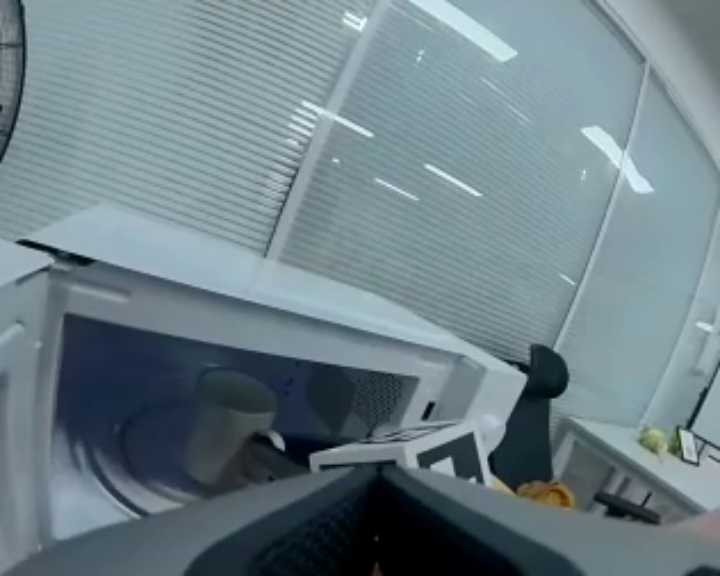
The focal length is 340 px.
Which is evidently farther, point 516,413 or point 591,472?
point 591,472

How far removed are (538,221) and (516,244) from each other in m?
0.125

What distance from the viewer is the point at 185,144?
2.485 feet

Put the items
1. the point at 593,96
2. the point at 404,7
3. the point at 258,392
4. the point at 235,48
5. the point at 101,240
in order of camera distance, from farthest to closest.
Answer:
the point at 593,96, the point at 404,7, the point at 235,48, the point at 258,392, the point at 101,240

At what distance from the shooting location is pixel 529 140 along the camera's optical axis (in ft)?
3.325

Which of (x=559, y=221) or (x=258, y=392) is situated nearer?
(x=258, y=392)

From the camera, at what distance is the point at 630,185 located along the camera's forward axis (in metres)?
1.193

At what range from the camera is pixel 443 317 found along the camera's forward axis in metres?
1.040

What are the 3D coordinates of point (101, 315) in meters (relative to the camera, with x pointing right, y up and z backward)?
(-0.139, -0.014, -0.161)

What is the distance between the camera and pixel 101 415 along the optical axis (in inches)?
12.16

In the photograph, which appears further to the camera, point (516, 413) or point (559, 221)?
point (559, 221)

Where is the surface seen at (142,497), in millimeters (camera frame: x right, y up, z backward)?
(-188, -177, -238)

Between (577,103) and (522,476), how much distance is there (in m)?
1.310

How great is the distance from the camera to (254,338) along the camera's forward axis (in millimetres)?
213

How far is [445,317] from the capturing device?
3.422 ft

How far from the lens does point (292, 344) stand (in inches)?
9.05

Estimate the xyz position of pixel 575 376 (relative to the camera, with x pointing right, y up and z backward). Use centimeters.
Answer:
(91.8, -37.5, -129.3)

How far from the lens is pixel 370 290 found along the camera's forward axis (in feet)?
3.146

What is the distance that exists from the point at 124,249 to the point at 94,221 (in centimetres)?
8.8

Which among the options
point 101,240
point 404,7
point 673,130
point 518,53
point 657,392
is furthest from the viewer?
point 657,392

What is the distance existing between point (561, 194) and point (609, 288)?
1.640 feet

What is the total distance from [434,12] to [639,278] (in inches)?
54.56

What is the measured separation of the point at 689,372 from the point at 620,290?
125.1 centimetres
